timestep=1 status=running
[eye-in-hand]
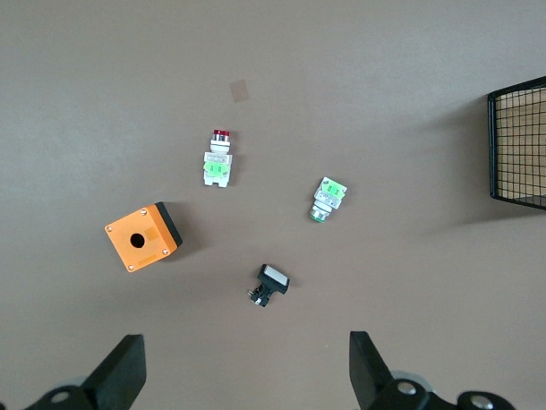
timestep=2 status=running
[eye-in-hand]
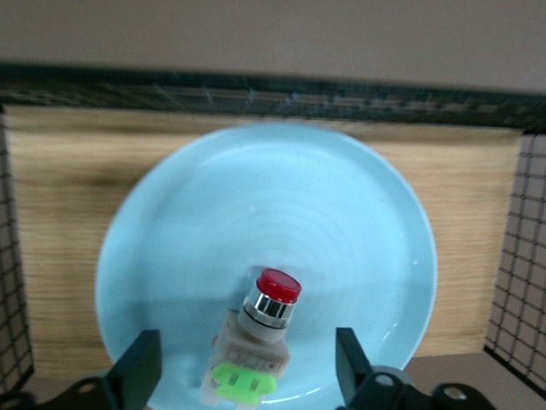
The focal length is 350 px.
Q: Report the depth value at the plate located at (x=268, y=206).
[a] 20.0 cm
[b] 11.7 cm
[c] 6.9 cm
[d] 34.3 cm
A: [a]
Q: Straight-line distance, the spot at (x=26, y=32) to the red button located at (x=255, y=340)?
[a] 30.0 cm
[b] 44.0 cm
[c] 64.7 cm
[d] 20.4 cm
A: [d]
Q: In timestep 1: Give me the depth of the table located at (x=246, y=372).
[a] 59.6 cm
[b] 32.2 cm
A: [a]
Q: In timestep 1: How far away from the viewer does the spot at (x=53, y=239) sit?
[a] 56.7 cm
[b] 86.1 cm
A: [a]
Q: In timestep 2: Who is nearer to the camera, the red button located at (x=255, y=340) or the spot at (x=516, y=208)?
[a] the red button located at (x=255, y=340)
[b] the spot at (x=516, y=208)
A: [a]
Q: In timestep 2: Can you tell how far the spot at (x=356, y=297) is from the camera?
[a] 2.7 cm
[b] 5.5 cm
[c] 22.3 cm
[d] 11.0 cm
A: [c]
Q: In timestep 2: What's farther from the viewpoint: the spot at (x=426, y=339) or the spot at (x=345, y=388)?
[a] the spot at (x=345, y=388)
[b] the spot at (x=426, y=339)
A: [b]
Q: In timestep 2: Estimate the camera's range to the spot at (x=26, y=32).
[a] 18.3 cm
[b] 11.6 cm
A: [a]
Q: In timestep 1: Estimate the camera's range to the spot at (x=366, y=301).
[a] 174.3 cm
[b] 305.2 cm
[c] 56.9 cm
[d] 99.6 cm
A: [c]
